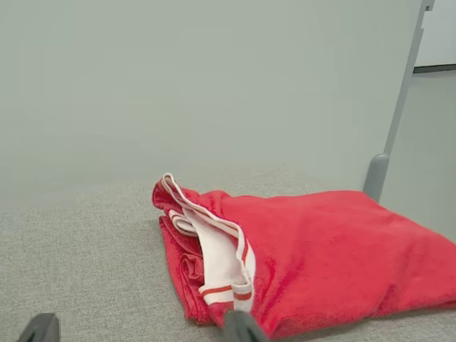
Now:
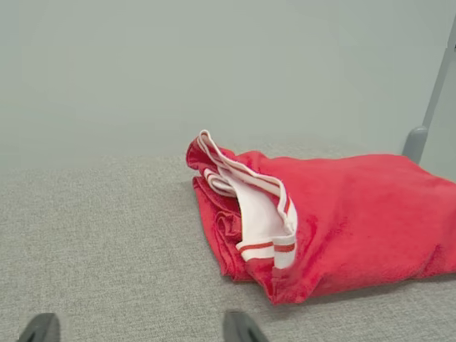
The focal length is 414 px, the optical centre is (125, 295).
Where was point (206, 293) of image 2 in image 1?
[170, 336]
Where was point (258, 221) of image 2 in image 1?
[218, 264]
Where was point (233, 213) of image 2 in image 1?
[195, 255]
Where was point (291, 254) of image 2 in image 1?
[249, 299]
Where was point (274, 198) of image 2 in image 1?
[234, 240]
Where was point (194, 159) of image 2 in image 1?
[160, 199]
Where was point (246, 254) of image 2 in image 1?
[208, 298]
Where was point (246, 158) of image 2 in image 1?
[209, 198]
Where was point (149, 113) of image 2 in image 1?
[121, 145]
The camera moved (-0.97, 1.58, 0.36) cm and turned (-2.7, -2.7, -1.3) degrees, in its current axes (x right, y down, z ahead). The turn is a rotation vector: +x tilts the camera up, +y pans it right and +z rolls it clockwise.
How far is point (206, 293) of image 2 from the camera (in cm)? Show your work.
Match in image 1: (170, 336)
Lens distortion: small
Corrected for the turn = (170, 336) rotated by (2.7, 2.7, 1.3) degrees = (189, 318)
Parallax in y = 318 − 293 = 25 px
Pixels from centre = 318 − 295 = 23 px
Depth = (focal length × move down − pixels from centre × move ahead) ÷ parallax = (414 × 1.58 − 23 × 0.36) ÷ 25 = (654.12 − 8.28) ÷ 25 = 645.84 ÷ 25 = 25.8 cm
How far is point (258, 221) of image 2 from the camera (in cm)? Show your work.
Match in image 1: (218, 264)
Lens distortion: small
Corrected for the turn = (218, 264) rotated by (2.7, 2.7, 1.3) degrees = (240, 246)
Parallax in y = 246 − 221 = 25 px
Pixels from centre = 246 − 295 = -49 px
Depth = (focal length × move down − pixels from centre × move ahead) ÷ parallax = (414 × 1.58 − (-49) × 0.36) ÷ 25 = (654.12 − (-17.64)) ÷ 25 = 671.76 ÷ 25 = 26.9 cm
